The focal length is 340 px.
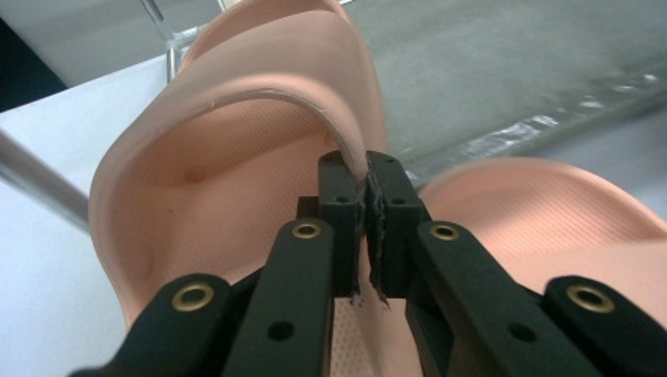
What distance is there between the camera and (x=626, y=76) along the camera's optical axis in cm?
20.1

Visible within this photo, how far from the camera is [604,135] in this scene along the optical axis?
0.185 metres

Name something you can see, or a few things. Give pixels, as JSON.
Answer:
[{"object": "pink slide sandal", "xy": [236, 157]}]

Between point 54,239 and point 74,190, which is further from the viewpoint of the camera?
point 54,239

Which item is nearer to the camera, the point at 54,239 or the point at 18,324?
the point at 18,324

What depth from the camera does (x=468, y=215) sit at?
0.479ft

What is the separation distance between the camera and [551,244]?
0.145 meters

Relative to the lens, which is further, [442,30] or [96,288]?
[442,30]

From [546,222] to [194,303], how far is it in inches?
5.61

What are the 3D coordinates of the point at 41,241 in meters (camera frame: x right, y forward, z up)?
(-0.183, 0.213, -0.034)

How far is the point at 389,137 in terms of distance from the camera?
0.689 ft

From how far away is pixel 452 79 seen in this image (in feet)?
0.758

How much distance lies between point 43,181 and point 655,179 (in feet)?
0.835

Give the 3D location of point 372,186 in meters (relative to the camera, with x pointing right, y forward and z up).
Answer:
(0.011, 0.095, 0.000)

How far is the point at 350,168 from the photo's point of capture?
103mm

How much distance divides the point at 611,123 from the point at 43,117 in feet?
1.397

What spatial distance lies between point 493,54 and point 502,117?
6.3cm

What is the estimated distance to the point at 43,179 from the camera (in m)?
0.103
